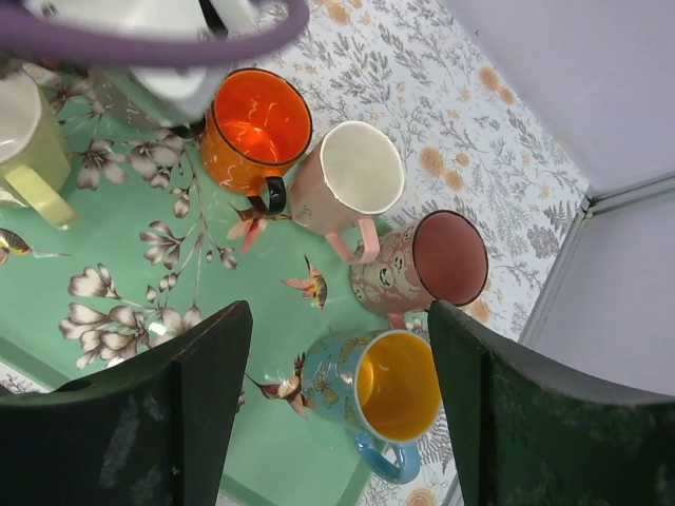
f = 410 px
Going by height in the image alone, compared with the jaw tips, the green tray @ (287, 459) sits lower.
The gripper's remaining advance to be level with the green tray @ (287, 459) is 0.022 m.
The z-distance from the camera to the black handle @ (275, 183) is 0.349 m.
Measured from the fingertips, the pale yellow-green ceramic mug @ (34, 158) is 0.224 m away.
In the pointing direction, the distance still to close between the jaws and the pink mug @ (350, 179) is 0.230 m.
